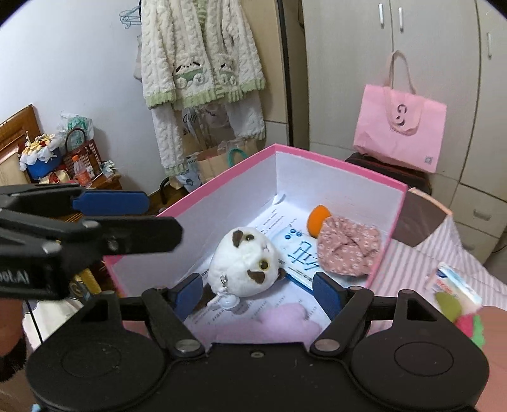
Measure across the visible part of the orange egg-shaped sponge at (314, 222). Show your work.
Physical size ≈ 4.4 cm
Edge pixels: (308, 233), (325, 206)
Size in pixels = √((325 - 308)² + (233 - 206)²) = 32 px
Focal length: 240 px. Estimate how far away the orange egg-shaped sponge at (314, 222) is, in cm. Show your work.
Depth = focal length × physical size / size in pixels = 240 × 4.4 / 32 = 33.0 cm
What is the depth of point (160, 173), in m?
1.58
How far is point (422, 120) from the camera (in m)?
0.60
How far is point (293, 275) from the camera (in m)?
0.28
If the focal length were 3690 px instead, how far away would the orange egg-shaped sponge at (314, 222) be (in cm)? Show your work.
Depth = focal length × physical size / size in pixels = 3690 × 4.4 / 32 = 507.4 cm
